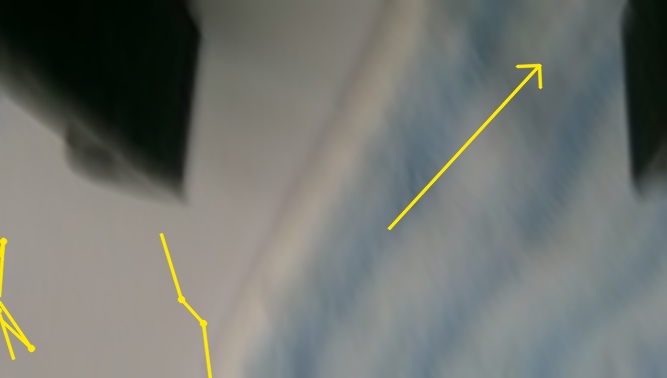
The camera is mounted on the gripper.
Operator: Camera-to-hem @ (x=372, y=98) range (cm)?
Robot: 11.4 centimeters.
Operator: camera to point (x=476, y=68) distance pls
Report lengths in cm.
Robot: 11.1 centimeters.
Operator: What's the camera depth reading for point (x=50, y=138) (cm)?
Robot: 12.0 centimeters.
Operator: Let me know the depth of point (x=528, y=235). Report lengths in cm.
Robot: 12.3 centimeters.
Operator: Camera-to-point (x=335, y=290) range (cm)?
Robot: 13.0 centimeters.
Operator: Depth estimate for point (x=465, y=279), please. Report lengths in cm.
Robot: 12.8 centimeters.
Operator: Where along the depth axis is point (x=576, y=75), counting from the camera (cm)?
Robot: 11.0 centimeters.
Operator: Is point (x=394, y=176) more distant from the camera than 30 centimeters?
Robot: No.
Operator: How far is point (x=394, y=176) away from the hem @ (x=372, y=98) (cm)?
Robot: 1.3 centimeters.
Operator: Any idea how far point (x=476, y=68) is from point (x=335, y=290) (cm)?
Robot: 4.3 centimeters.
